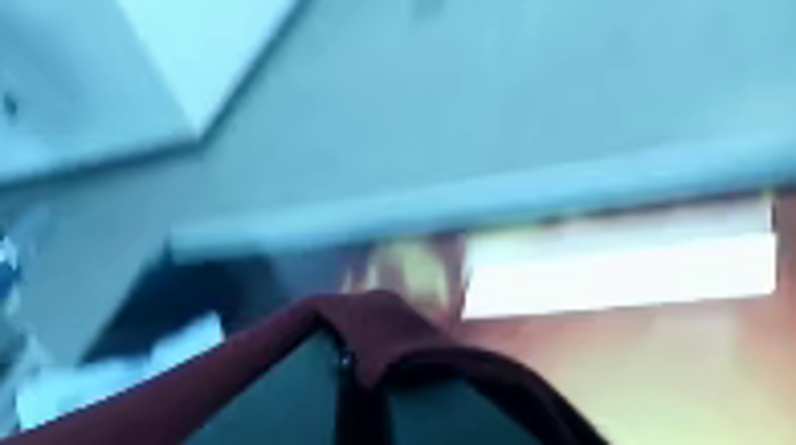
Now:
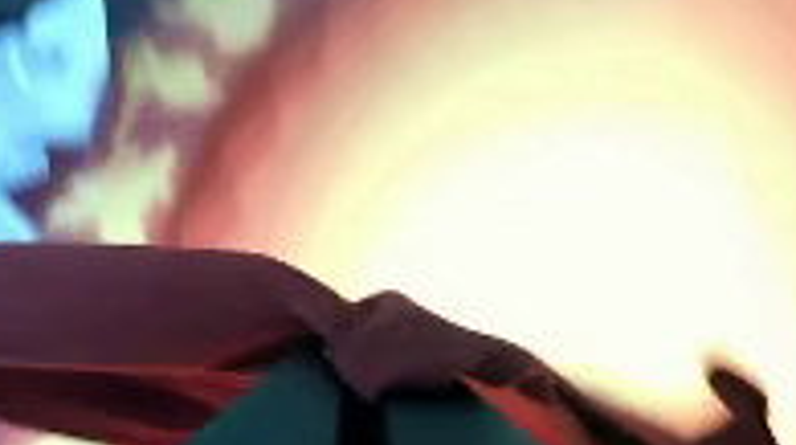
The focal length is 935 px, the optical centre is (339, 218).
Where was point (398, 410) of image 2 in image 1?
on the gripper
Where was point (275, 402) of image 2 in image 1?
on the gripper
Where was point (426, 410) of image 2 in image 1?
on the gripper
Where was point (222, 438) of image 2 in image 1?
on the gripper
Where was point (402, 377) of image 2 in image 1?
on the gripper
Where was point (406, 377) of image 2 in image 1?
on the gripper
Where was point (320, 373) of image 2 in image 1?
on the gripper
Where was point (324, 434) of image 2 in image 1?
on the gripper
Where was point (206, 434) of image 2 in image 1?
on the gripper
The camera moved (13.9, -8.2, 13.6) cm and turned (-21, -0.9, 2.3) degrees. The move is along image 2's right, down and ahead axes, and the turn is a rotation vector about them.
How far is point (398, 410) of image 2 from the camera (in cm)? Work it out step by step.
Same point in image 1: it moves with the camera, so can't triangulate
Estimated depth ≈ 12.7 cm
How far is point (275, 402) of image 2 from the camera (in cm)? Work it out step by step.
Same point in image 1: it moves with the camera, so can't triangulate
Estimated depth ≈ 12.6 cm
